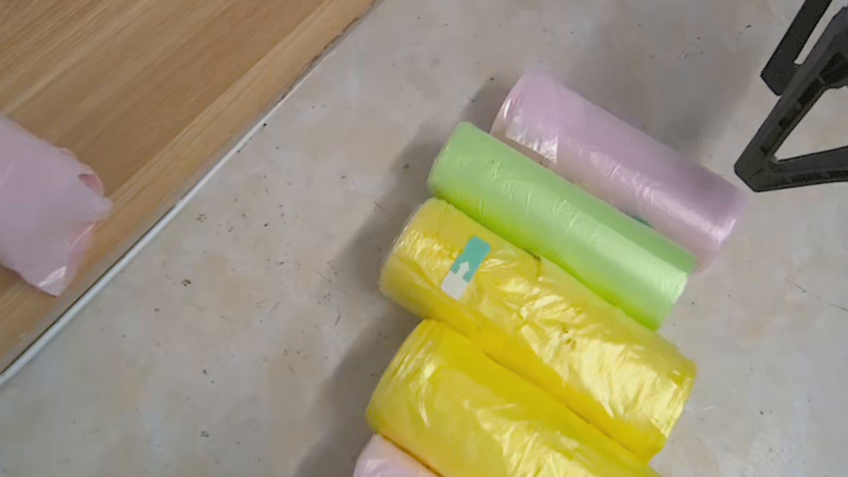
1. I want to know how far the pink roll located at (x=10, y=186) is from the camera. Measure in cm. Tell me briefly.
It's 25.7 centimetres away.
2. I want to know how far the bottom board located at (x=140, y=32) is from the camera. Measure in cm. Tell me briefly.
It's 35.2 centimetres away.
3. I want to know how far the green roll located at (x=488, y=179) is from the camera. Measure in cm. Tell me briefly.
It's 29.2 centimetres away.
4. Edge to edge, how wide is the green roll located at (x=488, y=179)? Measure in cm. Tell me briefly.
Somewhere near 3.5 centimetres.
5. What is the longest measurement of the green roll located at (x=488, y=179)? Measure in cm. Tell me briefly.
About 12.3 centimetres.
